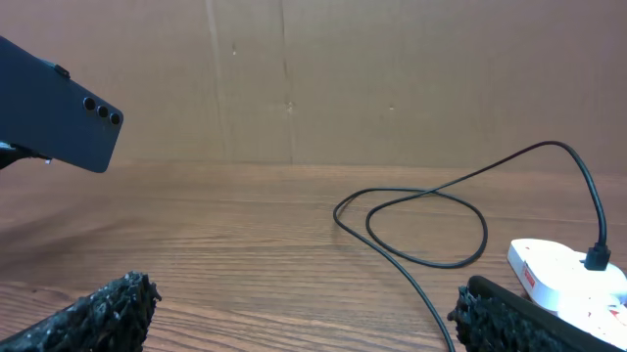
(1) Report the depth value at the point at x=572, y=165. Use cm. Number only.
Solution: 54.9
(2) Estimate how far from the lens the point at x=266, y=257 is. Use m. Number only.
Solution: 0.391
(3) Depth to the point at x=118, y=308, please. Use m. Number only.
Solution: 0.077
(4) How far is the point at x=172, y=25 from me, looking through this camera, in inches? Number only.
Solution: 23.3
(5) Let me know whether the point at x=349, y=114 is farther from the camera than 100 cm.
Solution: No.
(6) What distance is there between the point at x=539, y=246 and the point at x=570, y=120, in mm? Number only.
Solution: 320
